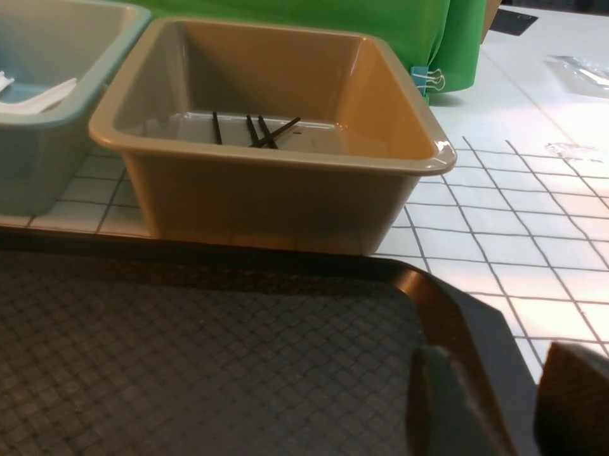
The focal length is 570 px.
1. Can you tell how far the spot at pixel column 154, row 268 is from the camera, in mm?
The distance from the camera to the spot at pixel column 154, row 268 is 372 mm.
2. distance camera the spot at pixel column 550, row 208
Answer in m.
Measured from the camera, the spot at pixel column 550, row 208 is 0.516 m away.
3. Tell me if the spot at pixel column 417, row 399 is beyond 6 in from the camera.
No.
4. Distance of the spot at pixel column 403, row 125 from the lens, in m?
The spot at pixel column 403, row 125 sits 0.444 m from the camera.
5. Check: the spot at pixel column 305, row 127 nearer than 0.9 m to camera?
Yes.
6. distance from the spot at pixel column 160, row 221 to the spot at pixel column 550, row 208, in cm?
The direct distance between the spot at pixel column 160, row 221 and the spot at pixel column 550, row 208 works out to 34.1 cm.
